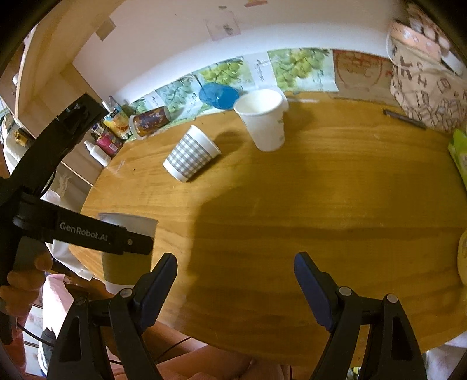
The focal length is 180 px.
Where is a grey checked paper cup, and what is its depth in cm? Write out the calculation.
Location: (191, 153)
Endpoints: (171, 175), (208, 137)
Span in pixels = √((208 - 171)² + (175 - 137)²) = 53 px
Physical span ≈ 8.5 cm
Depth = focal length · physical span / span in pixels = 180 · 8.5 / 53 = 28.9 cm
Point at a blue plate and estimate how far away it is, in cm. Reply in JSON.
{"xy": [218, 94], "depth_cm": 36.0}
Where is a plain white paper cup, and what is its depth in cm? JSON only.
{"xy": [263, 120], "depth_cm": 22.6}
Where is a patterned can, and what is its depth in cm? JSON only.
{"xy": [151, 120], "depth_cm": 43.8}
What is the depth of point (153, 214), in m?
0.313
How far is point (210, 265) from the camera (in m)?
0.231
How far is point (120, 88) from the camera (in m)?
0.440
